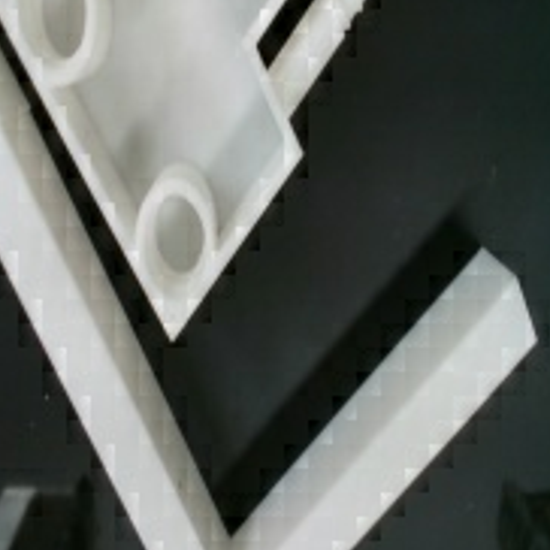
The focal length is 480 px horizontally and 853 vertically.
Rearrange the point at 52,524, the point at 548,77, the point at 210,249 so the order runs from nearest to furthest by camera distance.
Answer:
the point at 52,524
the point at 210,249
the point at 548,77

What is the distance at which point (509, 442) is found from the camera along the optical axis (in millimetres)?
255

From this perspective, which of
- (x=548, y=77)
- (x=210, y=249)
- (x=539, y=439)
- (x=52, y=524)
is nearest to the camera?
(x=52, y=524)

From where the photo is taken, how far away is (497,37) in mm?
222

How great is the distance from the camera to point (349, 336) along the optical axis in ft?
0.780

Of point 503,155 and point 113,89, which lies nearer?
point 113,89

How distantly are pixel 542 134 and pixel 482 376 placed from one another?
2.93 inches

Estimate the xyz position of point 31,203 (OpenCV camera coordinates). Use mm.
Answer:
(-96, -16, 187)

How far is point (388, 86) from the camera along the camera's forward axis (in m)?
0.221

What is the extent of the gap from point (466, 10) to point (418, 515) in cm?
14.5

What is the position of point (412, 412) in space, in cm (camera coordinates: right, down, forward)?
(6.1, 3.4, 21.4)

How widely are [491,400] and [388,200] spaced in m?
0.083

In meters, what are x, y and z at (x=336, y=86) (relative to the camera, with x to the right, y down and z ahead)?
(0.028, -0.049, 0.219)

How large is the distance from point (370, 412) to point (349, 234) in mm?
49

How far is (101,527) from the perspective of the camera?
241 millimetres

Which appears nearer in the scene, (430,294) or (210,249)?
(210,249)

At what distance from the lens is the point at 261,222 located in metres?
0.225

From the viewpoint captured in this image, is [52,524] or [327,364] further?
[327,364]

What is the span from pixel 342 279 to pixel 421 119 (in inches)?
2.19

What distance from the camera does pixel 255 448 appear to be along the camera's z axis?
0.795ft

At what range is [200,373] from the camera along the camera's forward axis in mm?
234

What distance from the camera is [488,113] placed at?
0.227 meters

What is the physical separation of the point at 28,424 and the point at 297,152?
150 mm
